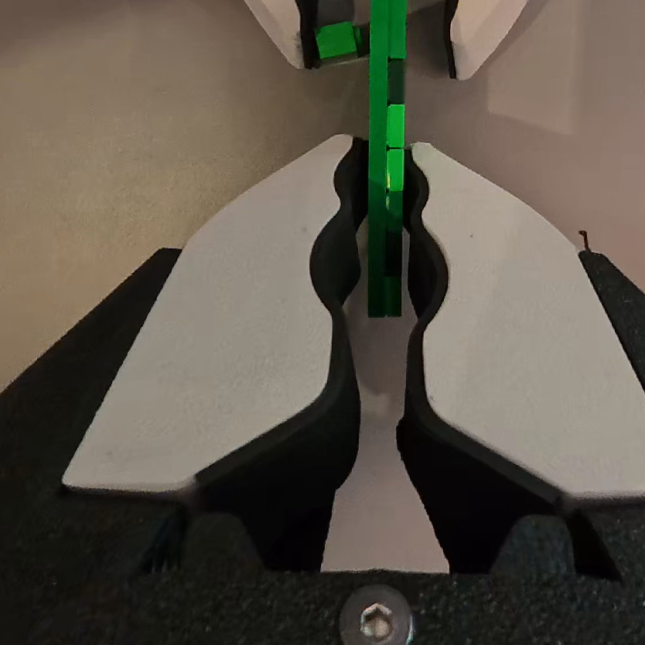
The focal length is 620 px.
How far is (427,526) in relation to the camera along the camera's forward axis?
0.671ft

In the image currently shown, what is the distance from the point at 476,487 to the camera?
0.072m

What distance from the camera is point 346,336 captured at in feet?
0.272

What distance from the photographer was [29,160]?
0.594 feet

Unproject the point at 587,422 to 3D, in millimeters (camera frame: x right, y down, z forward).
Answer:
(30, 10, 71)

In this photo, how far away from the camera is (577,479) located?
0.066 metres

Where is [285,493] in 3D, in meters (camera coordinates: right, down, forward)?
(-0.003, 0.018, 0.076)

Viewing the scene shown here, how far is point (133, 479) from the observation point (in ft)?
0.231

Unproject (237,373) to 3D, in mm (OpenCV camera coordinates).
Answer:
(-10, 5, 79)

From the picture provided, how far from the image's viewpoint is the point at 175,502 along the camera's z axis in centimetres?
6.9

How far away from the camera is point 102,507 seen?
0.069 metres

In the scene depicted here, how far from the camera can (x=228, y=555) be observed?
6.3cm
